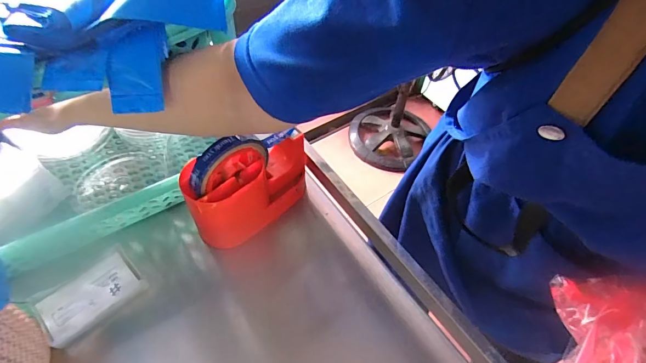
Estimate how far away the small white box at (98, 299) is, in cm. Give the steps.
Edge pixels: (45, 329), (135, 268)
Actual size ≈ 11.6 cm
Size in the image = √((135 - 45)² + (329 - 268)²) = 109 px
Focal length ≈ 360 px
Distance = focal length · actual size / size in the image = 360 · 11.6 / 109 = 38.3 cm
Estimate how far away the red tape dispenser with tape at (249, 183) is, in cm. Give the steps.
Edge pixels: (179, 189), (306, 157)
Actual size ≈ 15.1 cm
Size in the image = √((306 - 179)² + (189 - 157)²) = 131 px
Distance = focal length · actual size / size in the image = 360 · 15.1 / 131 = 41.5 cm
